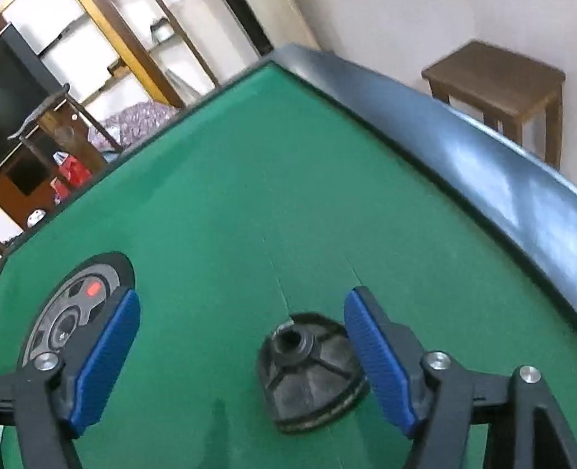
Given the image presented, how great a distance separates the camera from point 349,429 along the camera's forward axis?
15.2 centimetres

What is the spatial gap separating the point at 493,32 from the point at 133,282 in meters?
1.10

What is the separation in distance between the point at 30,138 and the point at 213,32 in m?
1.48

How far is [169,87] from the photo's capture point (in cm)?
194.3

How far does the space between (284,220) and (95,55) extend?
2192mm

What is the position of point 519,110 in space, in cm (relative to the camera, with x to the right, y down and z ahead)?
(53.8, -25.9, 61.2)

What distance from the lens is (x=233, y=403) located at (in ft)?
0.63

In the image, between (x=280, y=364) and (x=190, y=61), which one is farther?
(x=190, y=61)

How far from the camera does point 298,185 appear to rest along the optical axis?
305mm

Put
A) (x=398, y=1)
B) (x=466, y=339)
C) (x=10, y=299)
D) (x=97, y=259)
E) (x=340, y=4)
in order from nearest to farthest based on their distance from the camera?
(x=466, y=339), (x=97, y=259), (x=10, y=299), (x=398, y=1), (x=340, y=4)

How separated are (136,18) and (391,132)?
83.60 inches

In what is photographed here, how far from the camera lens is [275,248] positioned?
266mm

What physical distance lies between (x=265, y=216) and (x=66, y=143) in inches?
58.98

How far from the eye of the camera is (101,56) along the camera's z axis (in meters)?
1.74

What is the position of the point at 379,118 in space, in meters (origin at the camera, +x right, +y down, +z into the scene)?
(0.086, -0.104, 0.297)

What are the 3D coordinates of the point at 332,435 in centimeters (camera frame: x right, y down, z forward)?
(2.5, 10.4, 15.4)

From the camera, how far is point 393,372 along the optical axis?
0.08m

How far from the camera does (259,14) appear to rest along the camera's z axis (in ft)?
5.08

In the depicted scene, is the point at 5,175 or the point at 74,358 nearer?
the point at 74,358

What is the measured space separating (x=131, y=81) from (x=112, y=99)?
190mm

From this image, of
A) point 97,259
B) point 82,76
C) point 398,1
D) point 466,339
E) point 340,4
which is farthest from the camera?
point 82,76

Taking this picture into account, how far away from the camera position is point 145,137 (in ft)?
2.10

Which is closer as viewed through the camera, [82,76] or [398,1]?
[398,1]
